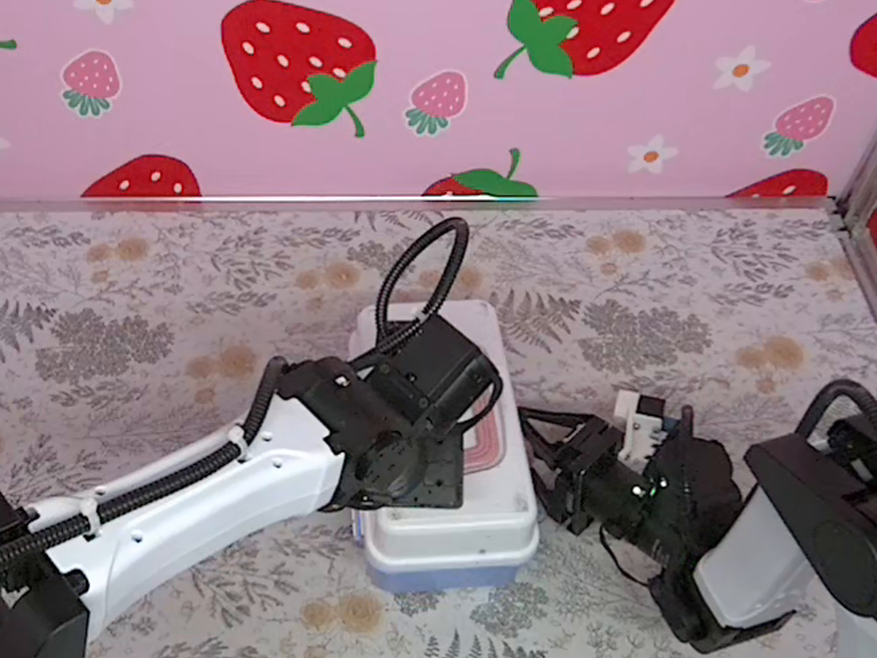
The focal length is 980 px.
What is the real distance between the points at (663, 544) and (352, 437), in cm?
39.4
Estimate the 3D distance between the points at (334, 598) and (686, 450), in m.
0.350
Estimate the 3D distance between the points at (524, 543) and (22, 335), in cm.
61.2
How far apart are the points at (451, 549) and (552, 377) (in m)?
0.296
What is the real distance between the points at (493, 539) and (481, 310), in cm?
23.4
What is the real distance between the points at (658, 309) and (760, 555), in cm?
48.8
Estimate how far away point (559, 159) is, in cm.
123.1
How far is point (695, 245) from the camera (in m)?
1.208
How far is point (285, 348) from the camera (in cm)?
110.2
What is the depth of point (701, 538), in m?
0.791
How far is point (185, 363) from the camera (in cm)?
109.6
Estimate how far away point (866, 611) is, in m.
0.552
